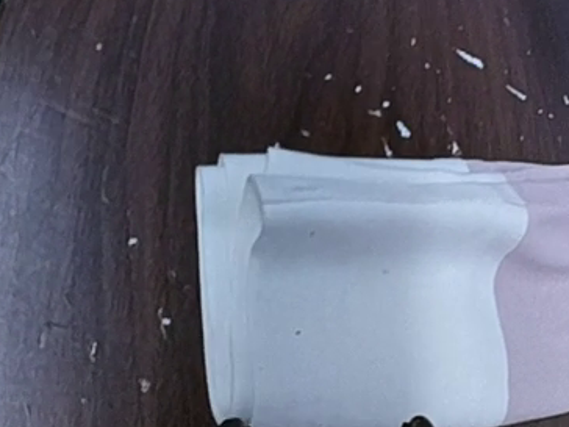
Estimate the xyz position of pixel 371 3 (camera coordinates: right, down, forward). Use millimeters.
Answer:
(30, -72, 171)

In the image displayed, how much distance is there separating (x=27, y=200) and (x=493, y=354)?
0.436 ft

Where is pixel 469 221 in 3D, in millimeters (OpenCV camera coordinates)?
(49, 3, 134)

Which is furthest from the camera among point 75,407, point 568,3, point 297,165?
point 568,3

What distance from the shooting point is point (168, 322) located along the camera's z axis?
4.88 inches

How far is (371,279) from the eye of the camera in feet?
0.45

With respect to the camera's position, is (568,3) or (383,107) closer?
(383,107)

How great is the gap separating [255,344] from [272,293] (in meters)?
0.01

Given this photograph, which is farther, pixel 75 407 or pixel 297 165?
pixel 297 165

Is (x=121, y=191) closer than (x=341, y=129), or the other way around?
(x=121, y=191)

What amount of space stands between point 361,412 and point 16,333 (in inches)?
3.36

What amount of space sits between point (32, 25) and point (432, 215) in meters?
0.12

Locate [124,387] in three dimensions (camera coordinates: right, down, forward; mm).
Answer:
(-37, 41, 117)

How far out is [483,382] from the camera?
0.14 m

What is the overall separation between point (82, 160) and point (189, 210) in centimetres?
3.0

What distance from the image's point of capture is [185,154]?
0.449 ft

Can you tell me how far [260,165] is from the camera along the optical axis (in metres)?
0.14

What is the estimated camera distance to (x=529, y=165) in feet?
0.56

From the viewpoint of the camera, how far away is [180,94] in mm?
141

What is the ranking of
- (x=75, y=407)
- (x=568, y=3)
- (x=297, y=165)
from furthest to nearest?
(x=568, y=3)
(x=297, y=165)
(x=75, y=407)

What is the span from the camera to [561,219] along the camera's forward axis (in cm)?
16.3

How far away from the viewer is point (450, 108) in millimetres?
168

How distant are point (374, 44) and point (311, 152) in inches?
1.86
